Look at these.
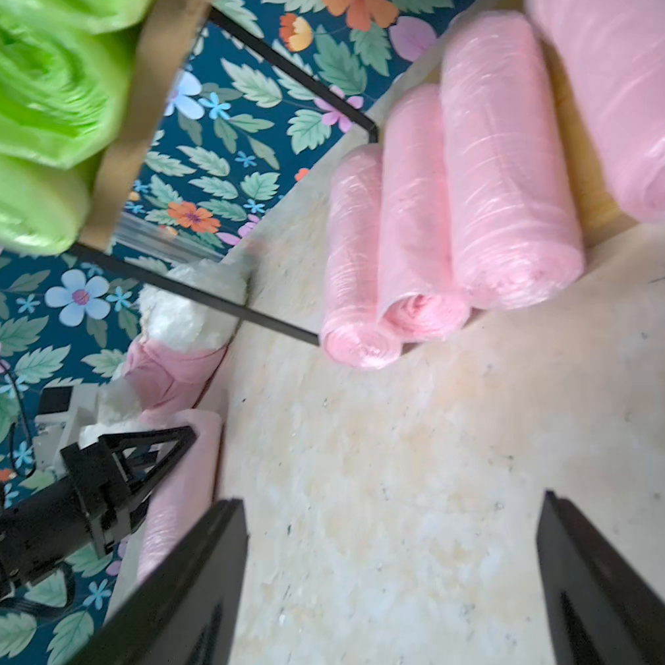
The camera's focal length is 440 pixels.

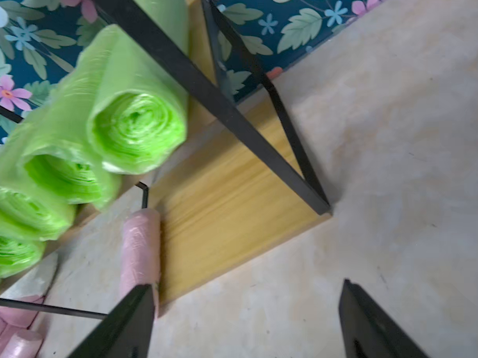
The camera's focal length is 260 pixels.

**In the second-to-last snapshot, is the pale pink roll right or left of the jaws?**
right

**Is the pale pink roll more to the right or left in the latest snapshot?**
left

